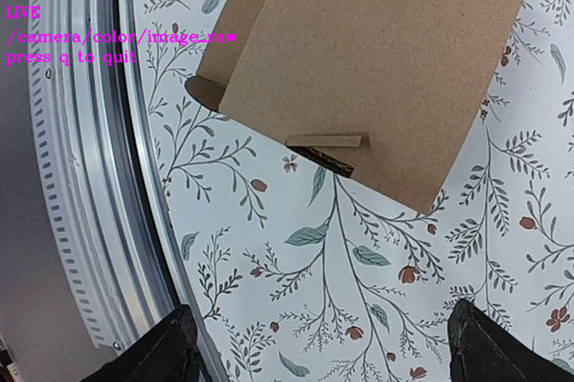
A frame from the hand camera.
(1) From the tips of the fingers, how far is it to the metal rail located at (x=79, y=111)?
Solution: 28.0 cm.
